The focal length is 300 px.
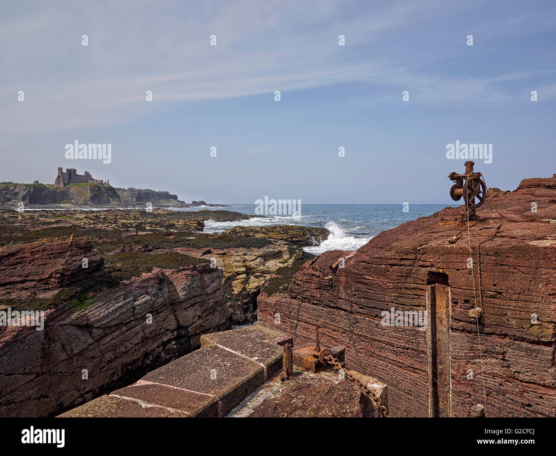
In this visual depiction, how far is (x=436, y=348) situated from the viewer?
8.30 metres

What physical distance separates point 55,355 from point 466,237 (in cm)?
1346

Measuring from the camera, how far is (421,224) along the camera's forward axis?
1249cm

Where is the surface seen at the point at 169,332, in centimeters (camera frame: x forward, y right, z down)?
(1441, -516, 497)

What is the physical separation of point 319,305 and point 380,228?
55.3 metres

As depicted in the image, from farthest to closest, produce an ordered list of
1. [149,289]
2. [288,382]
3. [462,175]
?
1. [149,289]
2. [462,175]
3. [288,382]

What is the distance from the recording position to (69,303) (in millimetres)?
10789

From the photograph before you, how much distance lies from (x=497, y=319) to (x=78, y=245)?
15.1 m

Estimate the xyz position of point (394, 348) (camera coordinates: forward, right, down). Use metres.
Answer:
(10.67, 4.10, 4.25)

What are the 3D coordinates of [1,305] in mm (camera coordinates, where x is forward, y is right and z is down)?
(9641, -8822, 2453)

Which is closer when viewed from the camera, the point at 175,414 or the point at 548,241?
the point at 175,414

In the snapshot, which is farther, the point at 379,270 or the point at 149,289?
the point at 149,289

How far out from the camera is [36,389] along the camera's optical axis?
9.03 meters

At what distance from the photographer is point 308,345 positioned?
5.39 meters

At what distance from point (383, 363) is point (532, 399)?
13.8 feet

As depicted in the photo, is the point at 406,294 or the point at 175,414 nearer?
the point at 175,414

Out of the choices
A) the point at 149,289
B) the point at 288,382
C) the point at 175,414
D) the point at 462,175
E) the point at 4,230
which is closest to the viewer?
the point at 175,414

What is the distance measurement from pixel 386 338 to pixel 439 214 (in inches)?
230

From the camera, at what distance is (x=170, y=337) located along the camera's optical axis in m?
14.4

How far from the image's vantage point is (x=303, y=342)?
44.9 ft

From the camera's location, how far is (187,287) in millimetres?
15867

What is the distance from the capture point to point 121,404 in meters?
3.34
